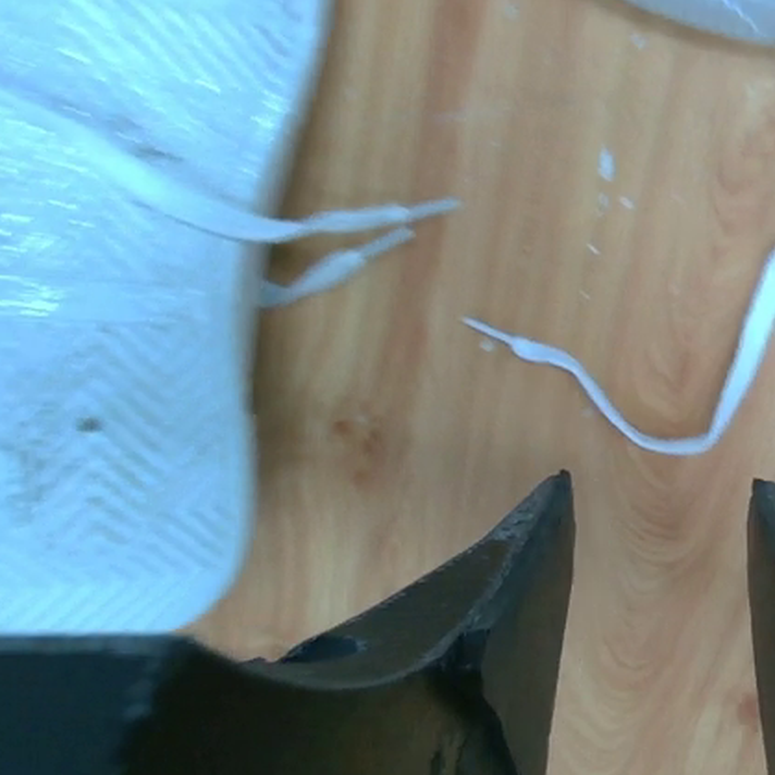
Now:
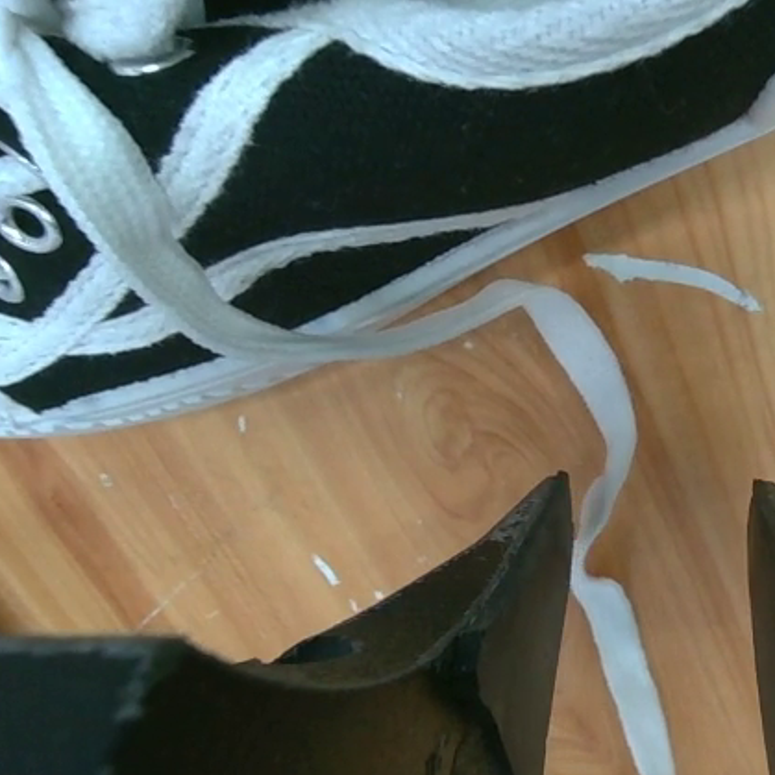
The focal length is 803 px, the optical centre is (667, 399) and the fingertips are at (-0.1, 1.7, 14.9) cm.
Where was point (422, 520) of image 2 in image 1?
[699, 176]
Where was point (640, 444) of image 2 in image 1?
out of view
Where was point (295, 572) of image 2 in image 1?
[583, 152]
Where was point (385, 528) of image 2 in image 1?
[672, 164]
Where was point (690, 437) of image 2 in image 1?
out of view
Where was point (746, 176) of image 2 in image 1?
out of view
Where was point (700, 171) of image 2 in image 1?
out of view
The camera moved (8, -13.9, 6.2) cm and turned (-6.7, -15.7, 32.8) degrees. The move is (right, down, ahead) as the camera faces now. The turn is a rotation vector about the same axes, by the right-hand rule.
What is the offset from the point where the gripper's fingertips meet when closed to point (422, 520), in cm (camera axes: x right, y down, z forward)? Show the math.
Match in image 1: (699, 176)
Lens distortion: small
Corrected for the turn = (699, 176) rotated by (6.7, 15.7, -32.8) degrees = (755, 24)
Disparity in y = 24 - 520 = -496 px
Pixels from centre = 24 - 399 = -375 px
Depth = (focal length × move down - pixels from centre × move ahead) / disparity = (803 × (-13.9) - (-375) × 6.2) / (-496) = (-11161.7 - (-2325)) / (-496) = -8836.7 / (-496) = 17.8 cm
Right of the camera = (x - centre x) × depth / focal length = (422 - 667) × 17.8 / 803 = -5.4 cm
Down from the camera = (y - centre y) × depth / focal length = (520 - 399) × 17.8 / 803 = 2.7 cm
Offset = (right, down, depth) - fingertips = (-5.4, 2.7, 17.8) - (-0.1, 1.7, 14.9) = (-5.3, 1.0, 2.9) cm
If I closed now, would that point be between the fingertips? no
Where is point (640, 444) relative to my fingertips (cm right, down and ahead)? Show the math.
Match in image 1: out of view, so can't triangulate
Depth by eye ≈ 16.3 cm
Right of the camera = (x - centre x) × depth / focal length = (640 - 667) × 16.3 / 803 = -0.5 cm
Down from the camera = (y - centre y) × depth / focal length = (444 - 399) × 16.3 / 803 = 0.9 cm
Offset = (right, down, depth) - fingertips = (-0.5, 0.9, 16.3) - (-0.1, 1.7, 14.9) = (-0.4, -0.8, 1.4) cm
If I closed now, would that point be between the fingertips? maybe
